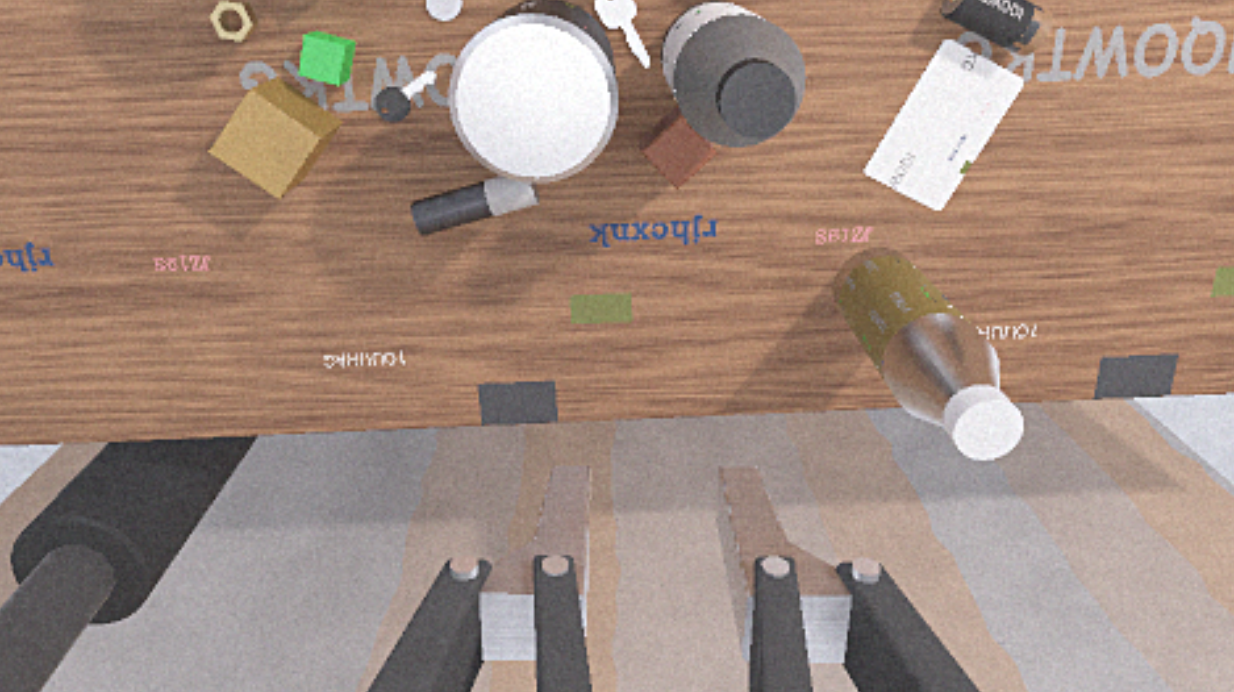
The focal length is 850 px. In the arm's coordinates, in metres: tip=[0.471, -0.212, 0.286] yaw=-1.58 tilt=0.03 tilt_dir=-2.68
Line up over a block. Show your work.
Block: pixel (677, 148)
Going straight down, the gripper lands at: (619, 140)
Offset right in the image ~ 0.031 m
Offset up in the image ~ 0.002 m
Image right, in the arm's axes = (cos(yaw), sin(yaw)) = (cos(-1.58), sin(-1.58)) = (-0.009, -1.000)
Image up, in the arm's axes = (-sin(yaw), cos(yaw)) = (1.000, -0.009)
Move = offset right * image right + offset up * image up = 0.031 * (-0.009, -1.000) + 0.002 * (1.000, -0.009) = (0.002, -0.031) m
New position = tip + move = (0.471, -0.212) + (0.002, -0.031) = (0.473, -0.243) m
Distance to move = sqrt(0.002**2 + (-0.031)**2) = 0.031 m
Lined up before moving (within 0.02 m)? 0.031 >= 0.02, so no
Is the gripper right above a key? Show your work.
Key: pixel (622, 17)
Going straight down, the gripper lands at: (619, 140)
Offset right in the image ~ 0.000 m
Offset up in the image ~ 0.068 m
Image right, in the arm's axes = (cos(yaw), sin(yaw)) = (cos(-1.58), sin(-1.58)) = (-0.009, -1.000)
Image up, in the arm's axes = (-sin(yaw), cos(yaw)) = (1.000, -0.009)
Move = offset right * image right + offset up * image up = 0.000 * (-0.009, -1.000) + 0.068 * (1.000, -0.009) = (0.068, -0.001) m
New position = tip + move = (0.471, -0.212) + (0.068, -0.001) = (0.539, -0.213) m
Distance to move = sqrt(0.068**2 + (-0.001)**2) = 0.068 m
Lined up (within 0.02 m)? 0.068 >= 0.02, so no
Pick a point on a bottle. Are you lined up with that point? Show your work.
Bottle: pixel (745, 82)
Going straight down, the gripper lands at: (619, 140)
Offset right in the image ~ 0.045 m
Offset up in the image ~ 0.055 m
Image right, in the arm's axes = (cos(yaw), sin(yaw)) = (cos(-1.58), sin(-1.58)) = (-0.009, -1.000)
Image up, in the arm's axes = (-sin(yaw), cos(yaw)) = (1.000, -0.009)
Move = offset right * image right + offset up * image up = 0.045 * (-0.009, -1.000) + 0.055 * (1.000, -0.009) = (0.055, -0.045) m
New position = tip + move = (0.471, -0.212) + (0.055, -0.045) = (0.526, -0.257) m
Distance to move = sqrt(0.055**2 + (-0.045)**2) = 0.071 m
Lined up (within 0.02 m)? 0.071 >= 0.02, so no
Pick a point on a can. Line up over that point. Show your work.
Can: pixel (535, 93)
Going straight down, the gripper lands at: (619, 140)
Offset right in the image ~ -0.039 m
Offset up in the image ~ 0.045 m
Image right, in the arm's axes = (cos(yaw), sin(yaw)) = (cos(-1.58), sin(-1.58)) = (-0.009, -1.000)
Image up, in the arm's axes = (-sin(yaw), cos(yaw)) = (1.000, -0.009)
Move = offset right * image right + offset up * image up = -0.039 * (-0.009, -1.000) + 0.045 * (1.000, -0.009) = (0.045, 0.039) m
New position = tip + move = (0.471, -0.212) + (0.045, 0.039) = (0.516, -0.173) m
Distance to move = sqrt(0.045**2 + 0.039**2) = 0.060 m
Lined up before moving (within 0.02 m)? 0.060 >= 0.02, so no
